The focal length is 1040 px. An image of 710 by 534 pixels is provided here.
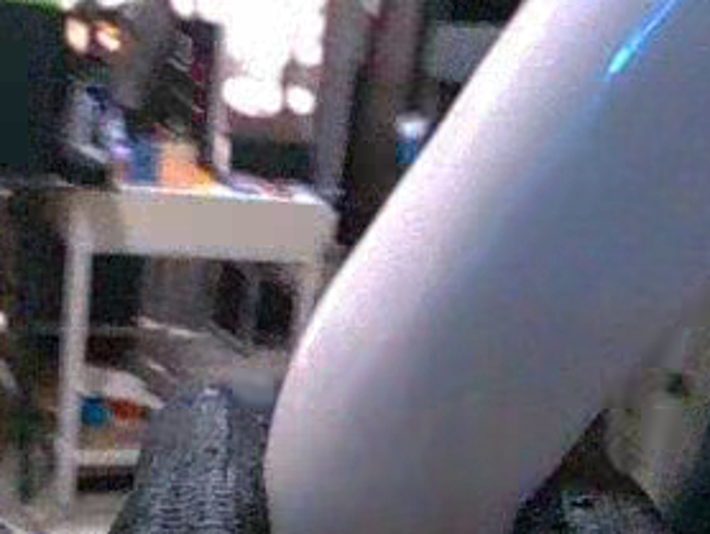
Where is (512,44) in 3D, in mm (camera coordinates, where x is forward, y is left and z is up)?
(78, -11, 16)

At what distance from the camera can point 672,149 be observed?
71mm

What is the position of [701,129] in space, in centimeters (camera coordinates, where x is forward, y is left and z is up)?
(7.1, -2.2, 0.9)

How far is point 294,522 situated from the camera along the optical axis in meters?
0.076

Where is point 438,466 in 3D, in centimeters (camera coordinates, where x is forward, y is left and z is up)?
(7.2, -0.6, -1.4)

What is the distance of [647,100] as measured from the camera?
7.1 cm

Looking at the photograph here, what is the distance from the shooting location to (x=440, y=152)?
0.078 m

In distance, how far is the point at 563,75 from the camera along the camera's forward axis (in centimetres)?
7.3

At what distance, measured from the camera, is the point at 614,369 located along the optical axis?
0.073m

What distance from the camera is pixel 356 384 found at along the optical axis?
0.074m

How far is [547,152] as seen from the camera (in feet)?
0.235

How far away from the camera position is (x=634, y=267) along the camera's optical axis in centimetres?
7.1
